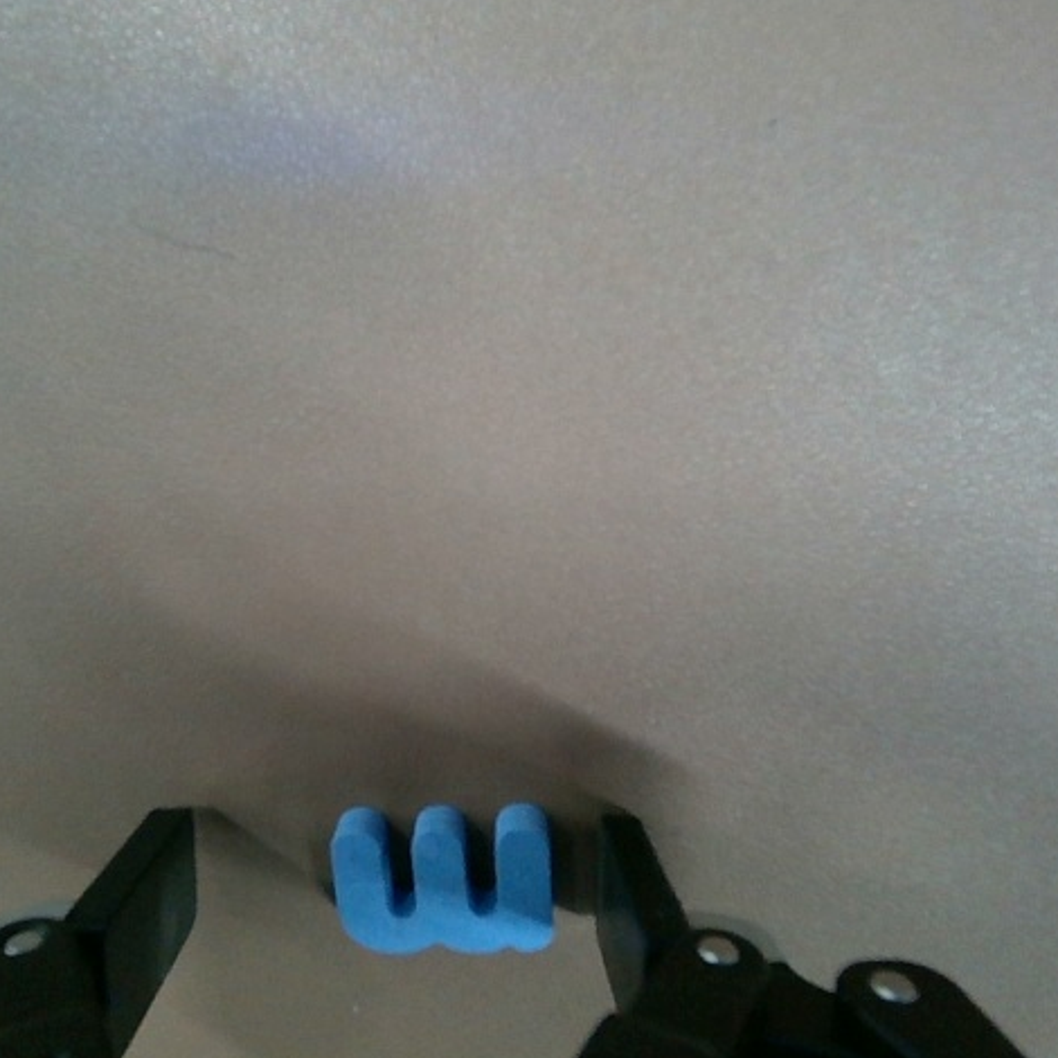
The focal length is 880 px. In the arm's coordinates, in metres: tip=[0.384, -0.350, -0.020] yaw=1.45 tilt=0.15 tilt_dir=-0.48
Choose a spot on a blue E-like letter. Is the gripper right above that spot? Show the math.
Blue E-like letter: pixel (444, 883)
Where the gripper would land: (395, 873)
Gap right in the picture ≈ 0.011 m
Gap up in the picture ≈ 0.010 m
Picture right, in the arm's axes = (cos(yaw), sin(yaw)) = (cos(1.45), sin(1.45)) = (0.121, 0.993)
Picture up, in the arm's axes = (-sin(yaw), cos(yaw)) = (-0.993, 0.121)
Move = gap right × picture right + gap up × picture up = 0.011 × (0.121, 0.993) + 0.010 × (-0.993, 0.121) = (-0.009, 0.012) m
New position = tip + move = (0.384, -0.350) + (-0.009, 0.012) = (0.375, -0.338) m
Distance to move = √((-0.009)² + 0.012²) = 0.015 m
Lined up (within 0.02 m)? 0.015 < 0.02, so yes
